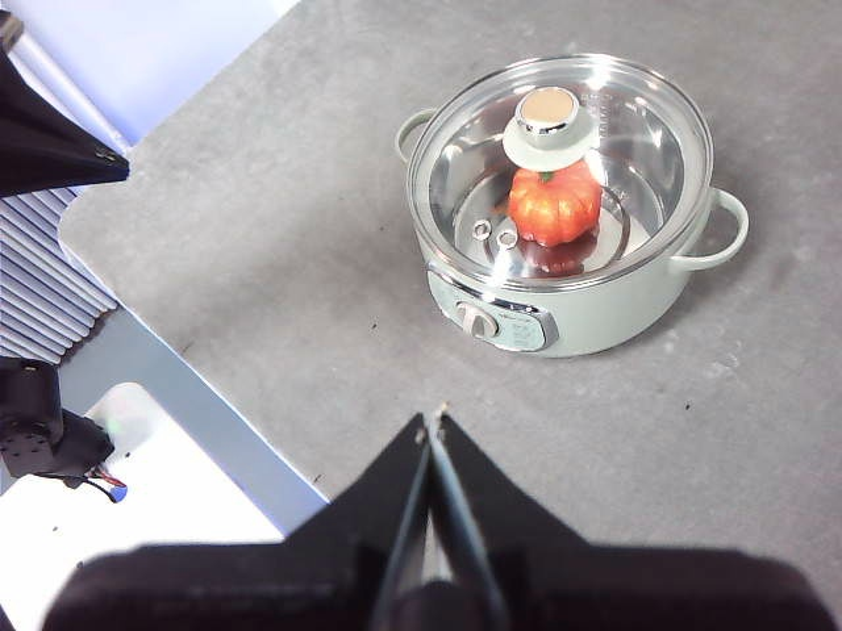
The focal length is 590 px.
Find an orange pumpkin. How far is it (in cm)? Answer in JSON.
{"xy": [554, 204], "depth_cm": 49.8}
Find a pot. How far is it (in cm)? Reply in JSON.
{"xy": [580, 296], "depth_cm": 42.8}
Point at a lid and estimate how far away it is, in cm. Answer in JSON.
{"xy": [609, 196], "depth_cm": 56.1}
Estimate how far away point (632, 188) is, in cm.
53.9
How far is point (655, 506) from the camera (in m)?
0.467
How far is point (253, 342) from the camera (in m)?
0.624
